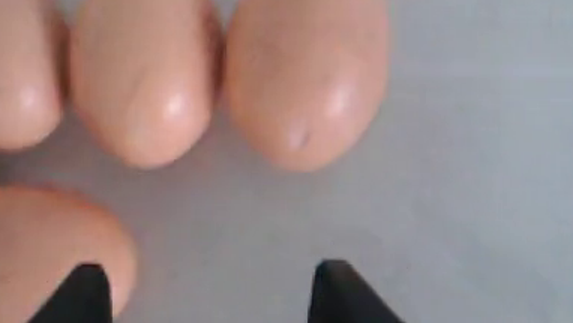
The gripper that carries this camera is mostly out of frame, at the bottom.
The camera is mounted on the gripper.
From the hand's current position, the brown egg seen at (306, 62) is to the right.
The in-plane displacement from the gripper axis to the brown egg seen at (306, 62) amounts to 1.0 inches right and 0.9 inches up.
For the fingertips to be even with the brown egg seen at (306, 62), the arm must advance 2.8 inches.
